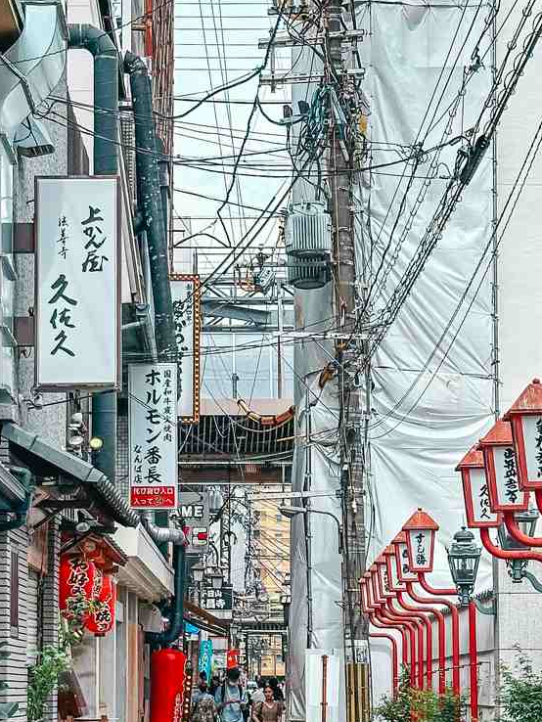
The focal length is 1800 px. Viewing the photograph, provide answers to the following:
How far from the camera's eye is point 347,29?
28858 mm

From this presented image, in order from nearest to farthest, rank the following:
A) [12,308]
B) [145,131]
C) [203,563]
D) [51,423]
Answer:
[12,308]
[51,423]
[145,131]
[203,563]

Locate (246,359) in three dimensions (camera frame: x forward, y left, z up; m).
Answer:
(53.05, 0.73, 0.04)

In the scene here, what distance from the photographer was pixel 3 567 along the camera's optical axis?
1804 centimetres

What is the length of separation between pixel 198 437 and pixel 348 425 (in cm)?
1584

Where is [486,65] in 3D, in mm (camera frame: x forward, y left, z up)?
(33590, -3920, 5371)

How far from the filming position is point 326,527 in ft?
123

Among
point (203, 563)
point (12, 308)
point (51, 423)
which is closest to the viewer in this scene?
point (12, 308)

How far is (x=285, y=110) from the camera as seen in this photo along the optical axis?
37963 mm

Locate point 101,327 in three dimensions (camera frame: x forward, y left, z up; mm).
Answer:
(17114, 1610, 319)

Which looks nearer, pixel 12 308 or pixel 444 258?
pixel 12 308

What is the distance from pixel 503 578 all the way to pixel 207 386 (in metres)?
22.3

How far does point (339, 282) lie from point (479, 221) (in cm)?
650

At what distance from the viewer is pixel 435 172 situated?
104 ft

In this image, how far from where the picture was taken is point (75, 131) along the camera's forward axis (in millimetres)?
25378

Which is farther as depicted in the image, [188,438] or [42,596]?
[188,438]

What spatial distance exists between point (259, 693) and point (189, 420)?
35.2 meters

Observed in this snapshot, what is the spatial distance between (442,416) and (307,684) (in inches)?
226

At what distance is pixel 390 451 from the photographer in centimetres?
3451

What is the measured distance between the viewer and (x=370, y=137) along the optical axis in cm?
3387

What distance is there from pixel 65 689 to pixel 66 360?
9497 mm

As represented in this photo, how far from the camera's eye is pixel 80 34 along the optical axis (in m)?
20.2

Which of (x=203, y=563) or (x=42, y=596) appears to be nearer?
(x=42, y=596)
